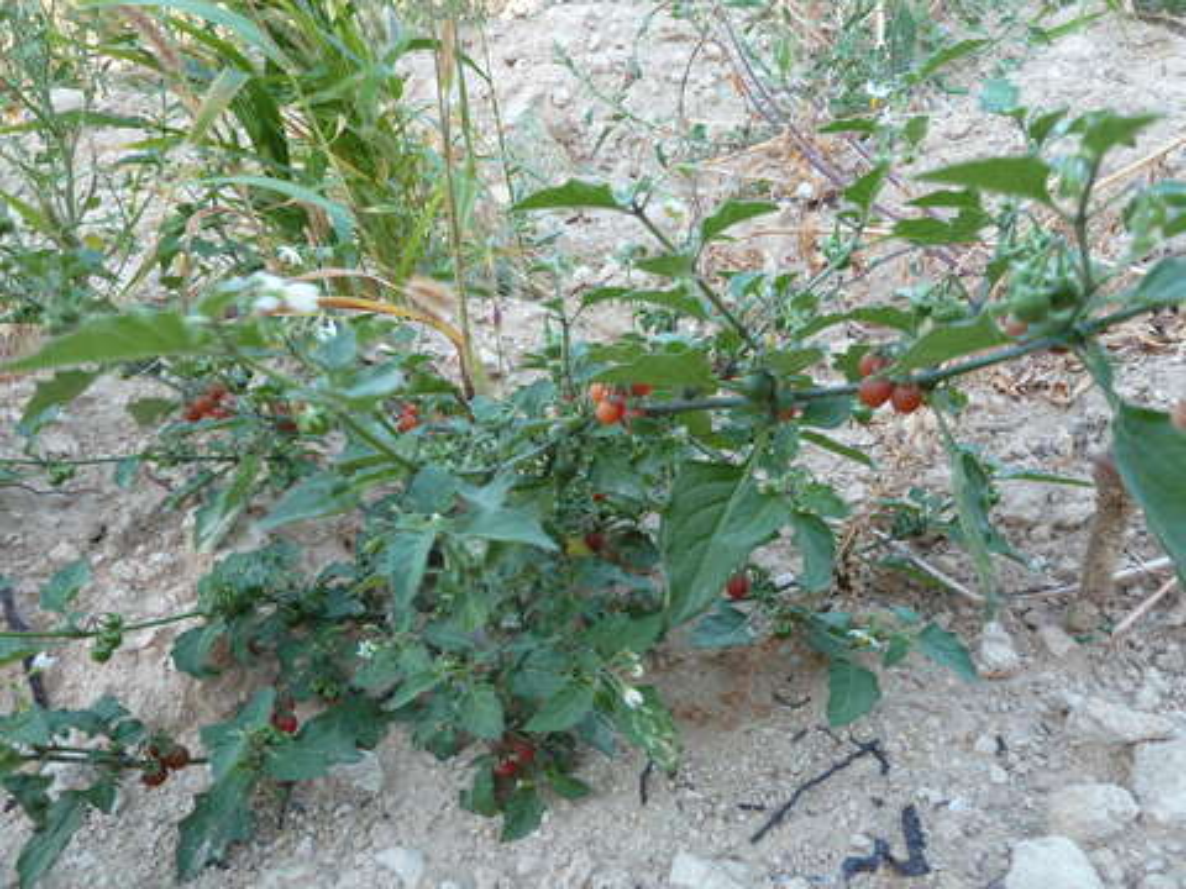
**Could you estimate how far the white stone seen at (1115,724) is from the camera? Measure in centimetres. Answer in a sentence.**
Measured from the camera, the white stone seen at (1115,724) is 46.7 centimetres away.

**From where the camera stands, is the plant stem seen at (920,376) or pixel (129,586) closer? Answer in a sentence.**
From the camera's viewpoint, the closer of the plant stem seen at (920,376) and pixel (129,586) is the plant stem seen at (920,376).

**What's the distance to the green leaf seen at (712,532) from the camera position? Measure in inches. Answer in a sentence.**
The camera sees the green leaf seen at (712,532) at a depth of 16.8 inches.

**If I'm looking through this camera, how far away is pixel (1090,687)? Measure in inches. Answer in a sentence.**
The camera sees pixel (1090,687) at a depth of 19.4 inches.

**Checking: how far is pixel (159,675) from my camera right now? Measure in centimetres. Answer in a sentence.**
The camera sees pixel (159,675) at a depth of 53.5 centimetres.

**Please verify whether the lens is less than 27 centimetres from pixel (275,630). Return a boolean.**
false

